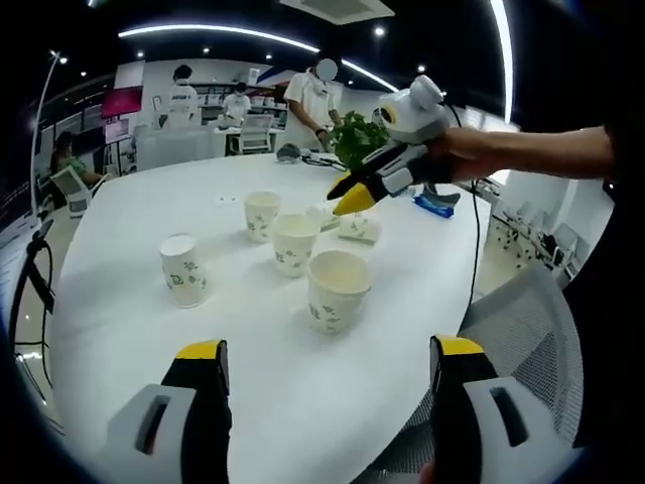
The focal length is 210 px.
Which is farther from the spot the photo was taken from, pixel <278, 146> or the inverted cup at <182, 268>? pixel <278, 146>
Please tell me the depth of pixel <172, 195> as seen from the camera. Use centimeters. about 52.3cm
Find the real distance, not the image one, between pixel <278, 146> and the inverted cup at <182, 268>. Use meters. about 3.189m
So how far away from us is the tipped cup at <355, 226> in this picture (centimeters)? about 45.4cm
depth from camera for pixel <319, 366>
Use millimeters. about 223mm
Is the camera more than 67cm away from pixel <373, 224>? nope
